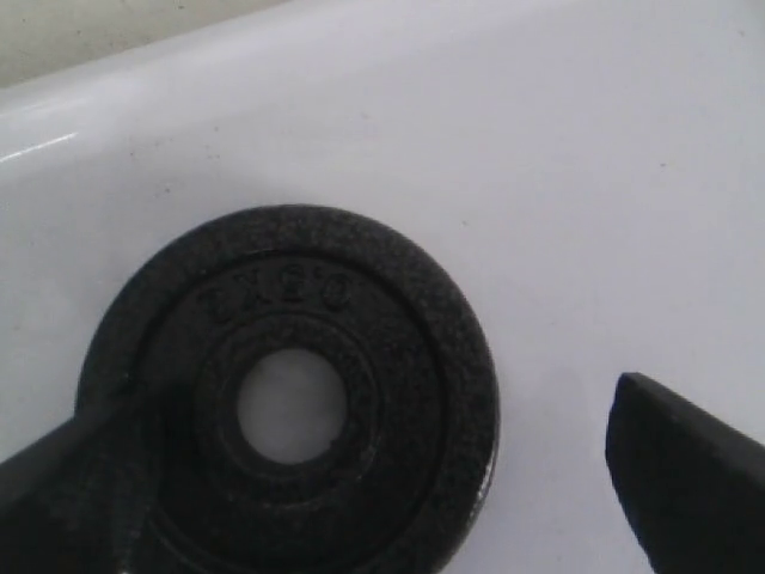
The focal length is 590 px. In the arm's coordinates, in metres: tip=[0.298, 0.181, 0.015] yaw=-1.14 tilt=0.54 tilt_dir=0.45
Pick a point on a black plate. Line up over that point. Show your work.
Black plate: at (395, 300)
Spot straight below the gripper: (388, 426)
Error right in the image ≈ 0.001 m
Error up in the image ≈ 0.025 m
Image right, in the arm's axes = (cos(yaw), sin(yaw)) = (cos(-1.14), sin(-1.14)) = (0.418, -0.909)
Image up, in the arm's axes = (-sin(yaw), cos(yaw)) = (0.909, 0.418)
Move = error right * image right + error up * image up = 0.001 * (0.418, -0.909) + 0.025 * (0.909, 0.418) = (0.023, 0.010) m
Target = tip + move = (0.298, 0.181) + (0.023, 0.010) = (0.321, 0.191) m
Distance to move = sqrt(0.023^2 + 0.010^2) = 0.025 m
Lined up before moving (within 0.02 m)? 0.025 >= 0.02, so no
